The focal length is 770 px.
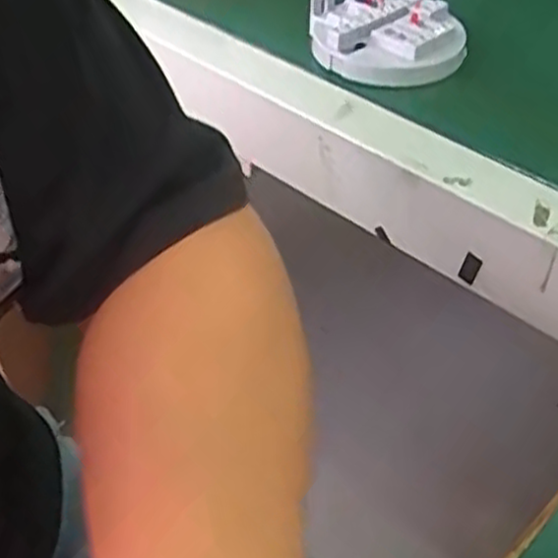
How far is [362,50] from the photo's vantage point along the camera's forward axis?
0.52 meters

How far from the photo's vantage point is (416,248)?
455mm

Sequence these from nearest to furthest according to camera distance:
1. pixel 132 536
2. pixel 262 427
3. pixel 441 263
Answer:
pixel 132 536 < pixel 262 427 < pixel 441 263

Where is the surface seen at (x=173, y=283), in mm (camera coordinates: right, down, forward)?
(-34, 2, 254)

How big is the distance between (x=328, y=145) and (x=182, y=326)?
0.808ft

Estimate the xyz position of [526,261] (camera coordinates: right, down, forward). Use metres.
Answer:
(0.125, -0.009, 0.388)

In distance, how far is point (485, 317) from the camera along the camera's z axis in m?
0.43

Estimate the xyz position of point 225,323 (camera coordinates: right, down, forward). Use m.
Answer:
(-0.017, 0.014, 0.253)

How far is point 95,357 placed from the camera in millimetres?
251

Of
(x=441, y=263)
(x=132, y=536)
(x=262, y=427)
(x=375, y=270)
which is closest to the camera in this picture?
(x=132, y=536)

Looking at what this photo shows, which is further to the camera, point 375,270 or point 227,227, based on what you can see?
point 375,270

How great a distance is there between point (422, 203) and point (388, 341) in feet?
0.41

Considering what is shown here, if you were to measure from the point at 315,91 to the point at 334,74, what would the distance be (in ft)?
0.12

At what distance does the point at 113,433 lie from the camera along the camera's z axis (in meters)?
0.23

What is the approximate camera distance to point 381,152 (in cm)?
43.6

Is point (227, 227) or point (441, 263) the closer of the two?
point (227, 227)

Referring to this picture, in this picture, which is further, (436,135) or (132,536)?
(436,135)

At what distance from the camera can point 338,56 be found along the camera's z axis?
0.50m

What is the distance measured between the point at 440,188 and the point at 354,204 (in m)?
0.07

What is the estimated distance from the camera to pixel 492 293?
0.42 meters

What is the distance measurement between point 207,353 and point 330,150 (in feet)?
0.82

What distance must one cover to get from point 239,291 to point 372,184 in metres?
0.21

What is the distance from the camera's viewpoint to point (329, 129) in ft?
1.51
